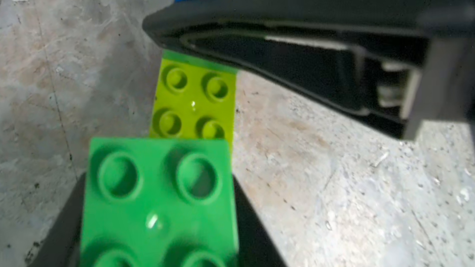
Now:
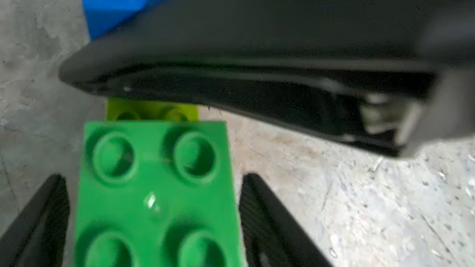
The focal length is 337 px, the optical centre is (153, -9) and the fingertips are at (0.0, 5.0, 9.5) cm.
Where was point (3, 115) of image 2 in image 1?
[58, 64]
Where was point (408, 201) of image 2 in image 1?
[402, 197]
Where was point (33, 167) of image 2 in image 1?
[81, 110]
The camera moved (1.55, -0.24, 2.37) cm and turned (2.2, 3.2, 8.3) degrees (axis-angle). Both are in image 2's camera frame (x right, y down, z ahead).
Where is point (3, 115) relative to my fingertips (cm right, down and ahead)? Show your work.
Match in image 1: (58, 64)
Lens distortion: small
Without the rotation = (58, 64) rotated by (-2.2, -3.2, -8.3) degrees = (49, 94)
Disparity in x = 49 - 3 = 46 px
Pixels from centre = 49 - 153 = -104 px
Depth = (focal length × move right - pixels from centre × move ahead) / disparity = (337 × 1.55 - (-104) × 2.37) / 46 = (522.35 - (-246.48)) / 46 = 768.83 / 46 = 16.7 cm
Right of the camera ≈ -7.5 cm
Down from the camera ≈ 5.7 cm
From the fingertips = (right, down, depth) - fingertips = (-7.5, 5.7, 16.7) - (0.0, 5.0, 9.5) = (-7.5, 0.7, 7.2) cm
Would the fingertips close on that exact spot? no
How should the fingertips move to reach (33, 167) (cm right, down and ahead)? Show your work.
Match in image 1: (81, 110)
Lens distortion: small
Without the rotation = (81, 110) rotated by (-2.2, -3.2, -8.3) degrees = (79, 137)
Disparity in x = 79 - 33 = 46 px
Pixels from centre = 79 - 153 = -74 px
Depth = (focal length × move right - pixels from centre × move ahead) / disparity = (337 × 1.55 - (-74) × 2.37) / 46 = (522.35 - (-175.38)) / 46 = 697.73 / 46 = 15.2 cm
Right of the camera ≈ -5.4 cm
Down from the camera ≈ 7.4 cm
From the fingertips = (right, down, depth) - fingertips = (-5.4, 7.4, 15.2) - (0.0, 5.0, 9.5) = (-5.4, 2.4, 5.7) cm
Would the fingertips close on that exact spot? no
